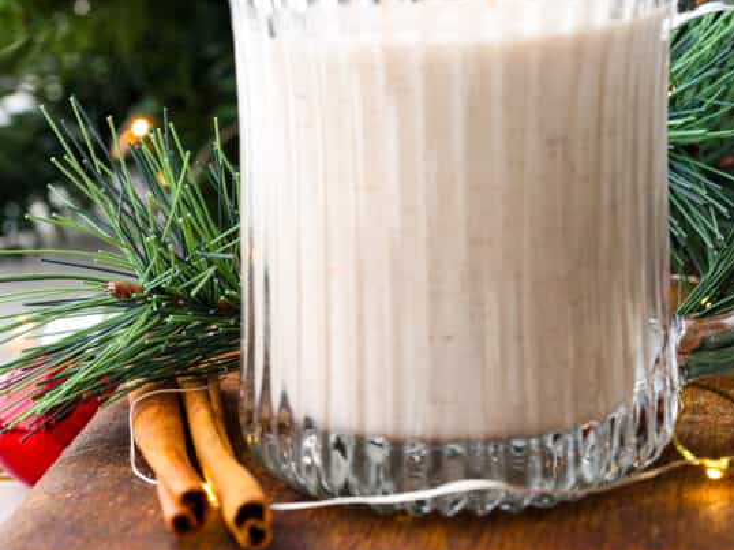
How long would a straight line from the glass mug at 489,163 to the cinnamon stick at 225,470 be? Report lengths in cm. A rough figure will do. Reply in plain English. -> About 7 cm, straight-line.
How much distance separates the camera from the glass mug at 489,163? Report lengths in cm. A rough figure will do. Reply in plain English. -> The depth is 44 cm.
